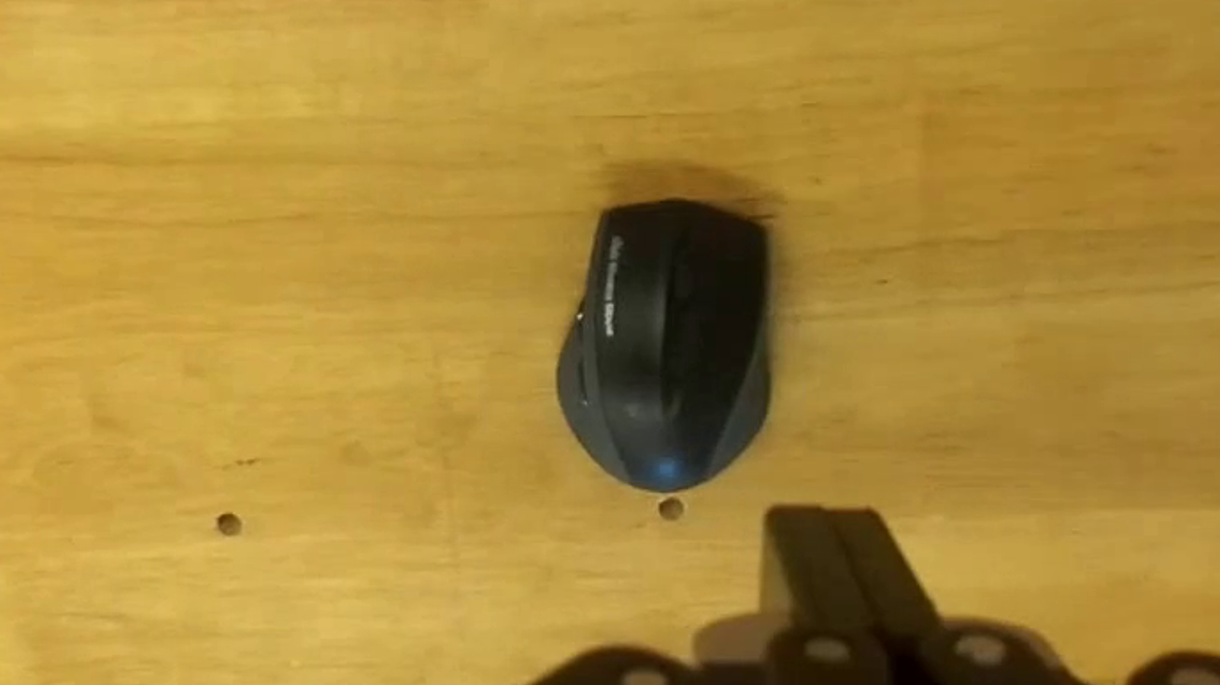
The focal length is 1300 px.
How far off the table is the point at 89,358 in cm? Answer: 0.0
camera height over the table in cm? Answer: 40.2
